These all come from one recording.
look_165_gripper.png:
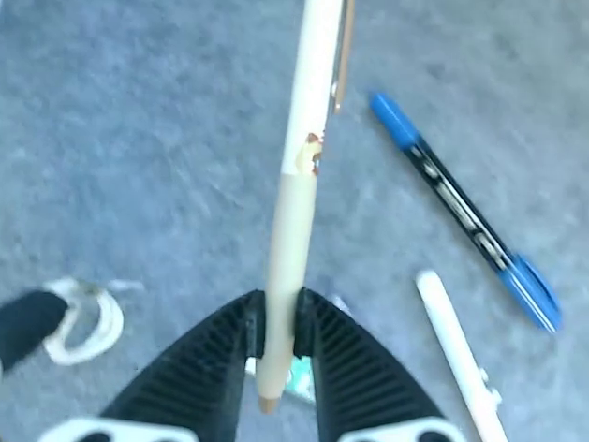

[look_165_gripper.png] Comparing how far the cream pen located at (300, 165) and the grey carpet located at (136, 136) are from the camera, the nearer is the cream pen.
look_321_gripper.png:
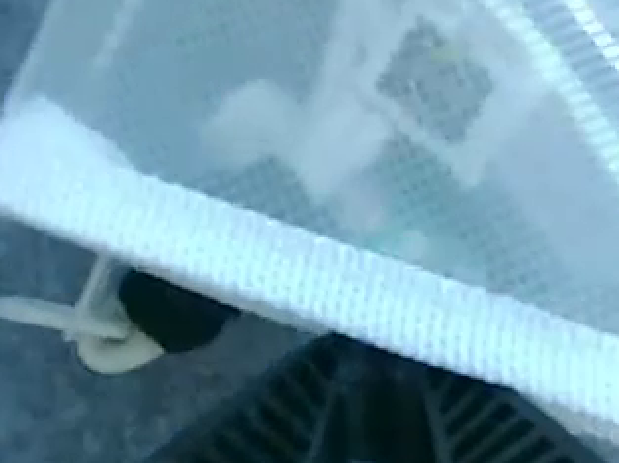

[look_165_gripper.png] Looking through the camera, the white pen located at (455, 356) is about 20.7 cm away.
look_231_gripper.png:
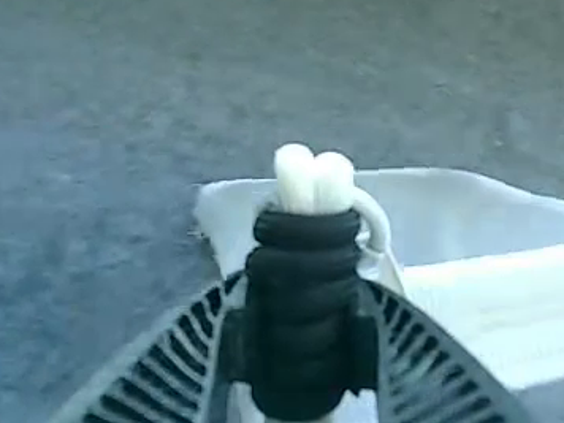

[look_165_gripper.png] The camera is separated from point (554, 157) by 18.7 cm.
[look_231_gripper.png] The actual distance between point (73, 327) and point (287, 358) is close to 20.2 cm.
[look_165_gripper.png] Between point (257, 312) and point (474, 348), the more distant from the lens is point (474, 348).
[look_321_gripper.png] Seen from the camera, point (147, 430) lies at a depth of 16.8 cm.
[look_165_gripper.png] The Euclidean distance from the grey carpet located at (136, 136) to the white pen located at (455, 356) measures 18.5 cm.
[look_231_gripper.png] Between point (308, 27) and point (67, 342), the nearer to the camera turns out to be point (67, 342).
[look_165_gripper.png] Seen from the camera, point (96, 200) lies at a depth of 20.4 cm.
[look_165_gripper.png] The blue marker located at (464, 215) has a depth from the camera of 18.6 cm.
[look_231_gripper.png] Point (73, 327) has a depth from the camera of 29.9 cm.
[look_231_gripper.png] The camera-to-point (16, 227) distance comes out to 31.9 cm.
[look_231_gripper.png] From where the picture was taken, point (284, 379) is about 11.8 cm away.
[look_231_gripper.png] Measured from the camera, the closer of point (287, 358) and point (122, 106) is point (287, 358).
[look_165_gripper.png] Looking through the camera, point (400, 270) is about 20.4 cm away.
